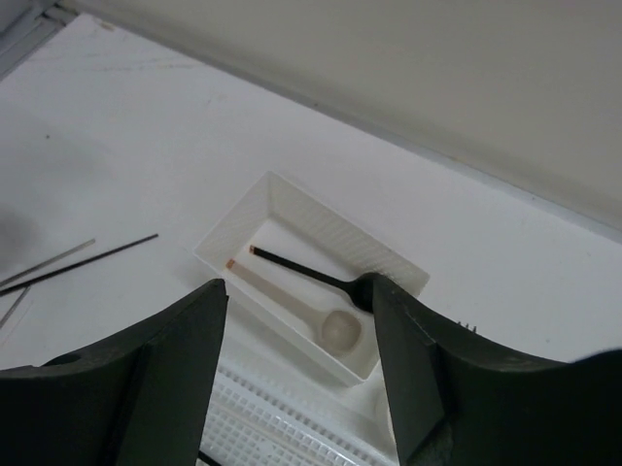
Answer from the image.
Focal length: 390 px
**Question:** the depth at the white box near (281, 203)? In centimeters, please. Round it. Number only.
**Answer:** 49

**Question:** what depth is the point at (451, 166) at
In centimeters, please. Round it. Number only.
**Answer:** 54

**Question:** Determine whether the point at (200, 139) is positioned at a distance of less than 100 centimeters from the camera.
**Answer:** yes

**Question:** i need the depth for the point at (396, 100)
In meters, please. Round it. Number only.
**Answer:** 0.52

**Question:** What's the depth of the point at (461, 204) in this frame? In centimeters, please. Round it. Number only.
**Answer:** 51

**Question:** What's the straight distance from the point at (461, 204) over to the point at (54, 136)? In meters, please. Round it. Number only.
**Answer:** 0.57

